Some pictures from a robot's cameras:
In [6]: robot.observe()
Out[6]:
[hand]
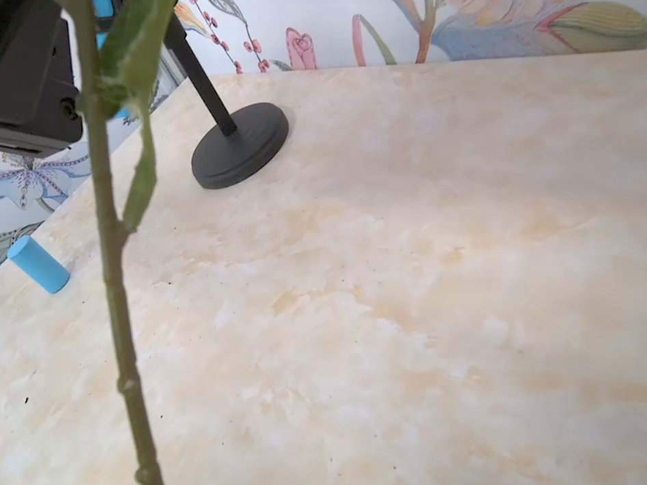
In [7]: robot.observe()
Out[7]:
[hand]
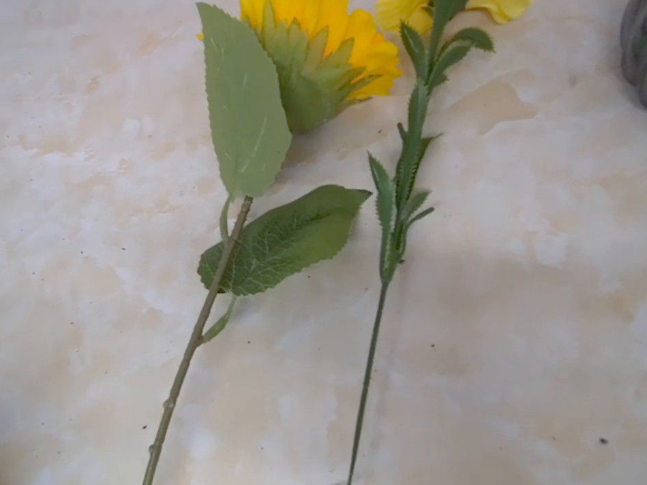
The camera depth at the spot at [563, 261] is 22 cm.
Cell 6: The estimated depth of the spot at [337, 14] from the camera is 50 cm.
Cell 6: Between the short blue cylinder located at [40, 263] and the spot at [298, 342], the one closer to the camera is the spot at [298, 342].
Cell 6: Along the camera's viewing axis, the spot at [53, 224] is 58 cm out.
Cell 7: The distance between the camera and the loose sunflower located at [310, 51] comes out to 22 cm.
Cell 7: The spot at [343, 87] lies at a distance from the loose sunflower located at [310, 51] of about 2 cm.
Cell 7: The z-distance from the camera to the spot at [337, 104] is 24 cm.
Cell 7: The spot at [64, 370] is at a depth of 22 cm.
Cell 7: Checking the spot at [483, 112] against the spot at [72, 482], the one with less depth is the spot at [72, 482].
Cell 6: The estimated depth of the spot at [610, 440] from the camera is 19 cm.
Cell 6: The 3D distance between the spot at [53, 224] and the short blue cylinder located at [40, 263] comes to 16 cm.
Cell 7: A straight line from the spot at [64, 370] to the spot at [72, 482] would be 5 cm long.
